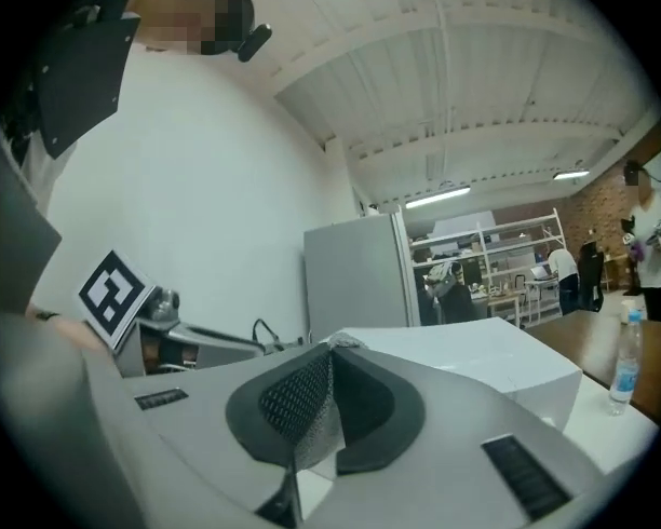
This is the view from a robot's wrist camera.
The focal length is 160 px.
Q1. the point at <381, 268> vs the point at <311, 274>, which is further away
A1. the point at <311, 274>

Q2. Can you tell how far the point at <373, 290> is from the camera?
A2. around 109.5 centimetres

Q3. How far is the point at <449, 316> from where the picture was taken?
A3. around 172.1 centimetres

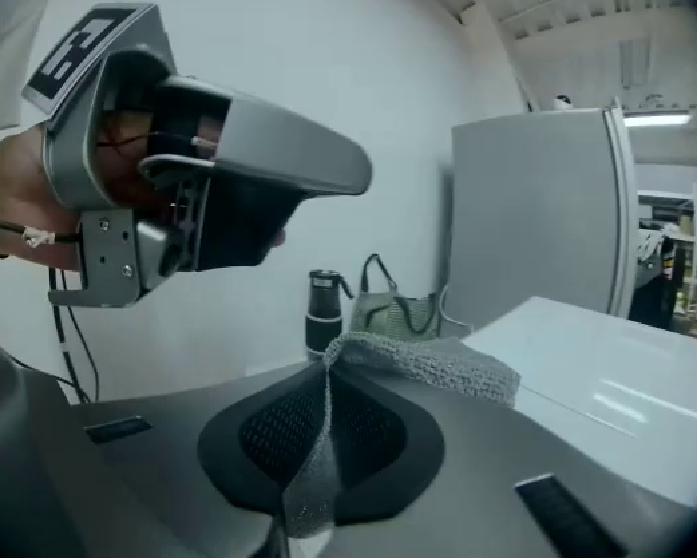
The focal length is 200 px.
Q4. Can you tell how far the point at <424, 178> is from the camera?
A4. around 100.3 centimetres

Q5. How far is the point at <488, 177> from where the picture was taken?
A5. around 74.7 centimetres

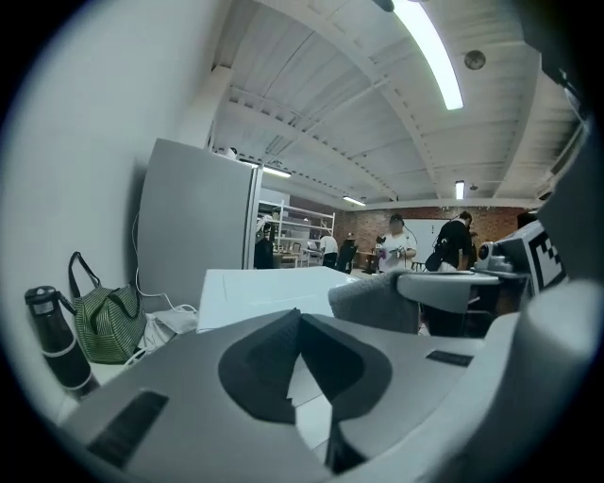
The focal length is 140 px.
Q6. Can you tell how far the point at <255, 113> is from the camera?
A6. around 235.0 centimetres

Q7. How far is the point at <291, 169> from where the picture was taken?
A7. around 513.2 centimetres

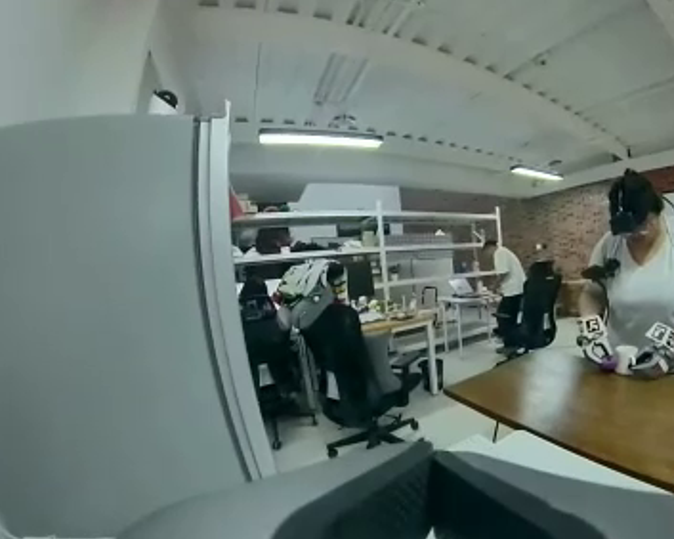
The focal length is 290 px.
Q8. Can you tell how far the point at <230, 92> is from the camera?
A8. around 365.0 centimetres

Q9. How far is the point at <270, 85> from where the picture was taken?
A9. around 354.4 centimetres

